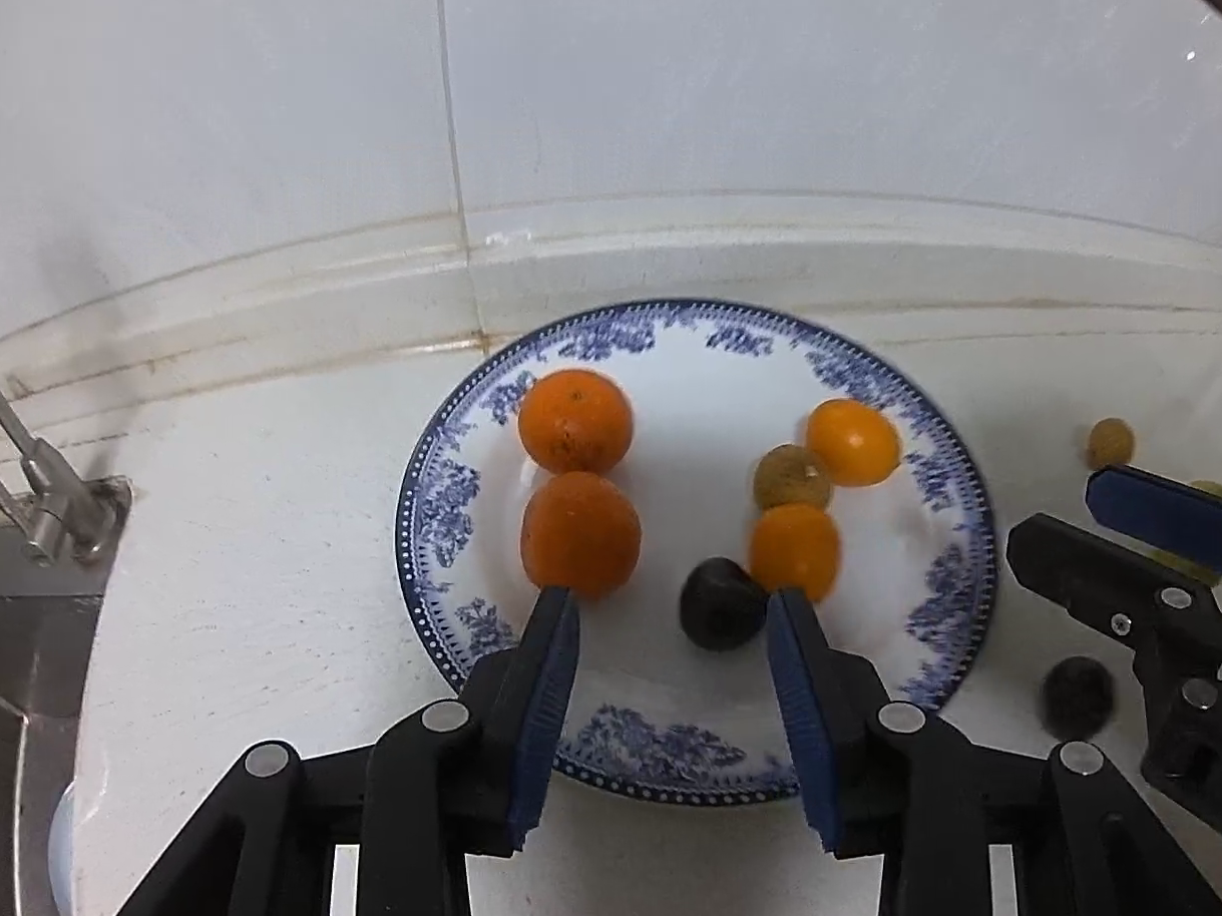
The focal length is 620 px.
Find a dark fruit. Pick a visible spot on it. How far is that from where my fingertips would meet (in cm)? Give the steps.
Where the fingertips would meet: at (671, 604), depth ≈ 13.1 cm
Dark fruit: at (721, 599), depth ≈ 17.2 cm
Forward = object depth − fingertip depth = 17.2 − 13.1 = 4.1 cm
Right of the fingertips ≈ 1.4 cm
Down from the fingertips ≈ 1.0 cm
Straight-line distance = √(forward² + right² + down²) = √(4.1² + 1.4² + 1.0²) = 4.4 cm
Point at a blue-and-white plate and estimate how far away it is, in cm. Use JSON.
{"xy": [721, 383], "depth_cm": 26.3}
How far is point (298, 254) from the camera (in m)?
0.234
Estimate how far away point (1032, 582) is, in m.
0.122
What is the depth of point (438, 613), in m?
0.174
